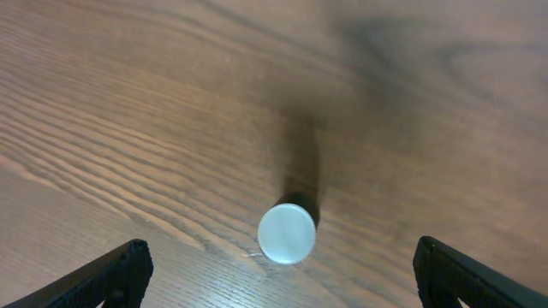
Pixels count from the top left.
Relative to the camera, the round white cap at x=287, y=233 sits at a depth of 14.0 centimetres.
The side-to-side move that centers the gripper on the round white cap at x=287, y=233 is 0.6 centimetres to the right.
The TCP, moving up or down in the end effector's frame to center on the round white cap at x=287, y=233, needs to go 2.5 centimetres down.
